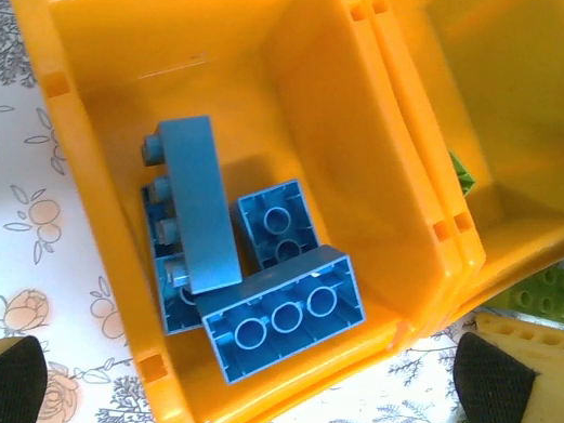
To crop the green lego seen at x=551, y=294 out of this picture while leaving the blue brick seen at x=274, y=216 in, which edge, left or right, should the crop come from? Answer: right
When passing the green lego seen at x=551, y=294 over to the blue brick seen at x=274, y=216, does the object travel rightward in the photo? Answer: no
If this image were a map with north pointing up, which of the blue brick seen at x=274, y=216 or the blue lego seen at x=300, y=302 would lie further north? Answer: the blue brick
